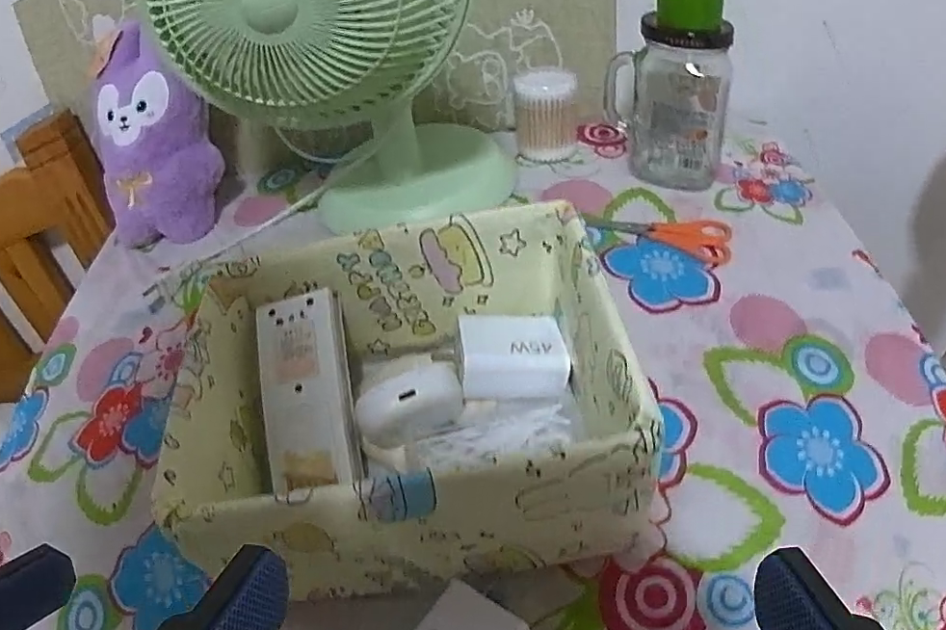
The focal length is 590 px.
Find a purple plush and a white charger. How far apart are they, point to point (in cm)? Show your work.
Purple plush: pixel (156, 142), depth: about 41.8 cm
White charger: pixel (511, 357), depth: about 30.5 cm
Difference across the image: about 37.4 cm
Depth difference = 41.8 - 30.5 = 11.3 cm
Total distance = sqrt(difference across the image^2 + depth difference^2) = sqrt(37.4^2 + 11.3^2) = 39.1 cm
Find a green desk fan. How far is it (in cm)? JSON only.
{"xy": [302, 16], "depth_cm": 26.6}
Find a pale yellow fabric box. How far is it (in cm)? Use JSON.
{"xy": [427, 518], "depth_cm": 21.1}
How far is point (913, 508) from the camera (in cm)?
27.4
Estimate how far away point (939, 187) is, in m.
0.639
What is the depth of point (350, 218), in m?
0.456
